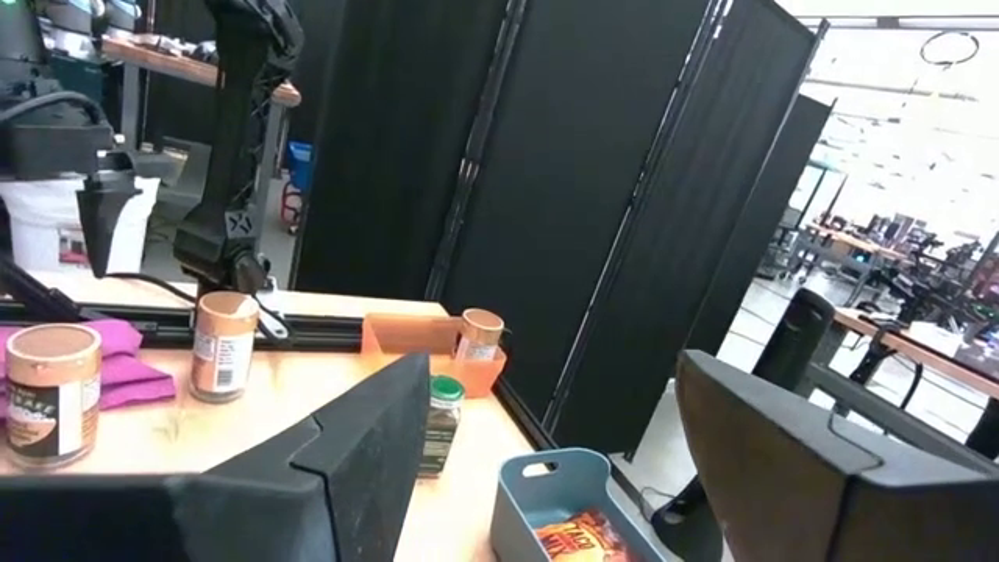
| EE-frame vertical error the green-lidded spice jar seen at (445, 387) | 9.1 in down. |
| the green-lidded spice jar seen at (445, 387) lateral offset from the jaws | 2.8 in to the left. |
| remaining gripper advance to the green-lidded spice jar seen at (445, 387) | 14.1 in. |
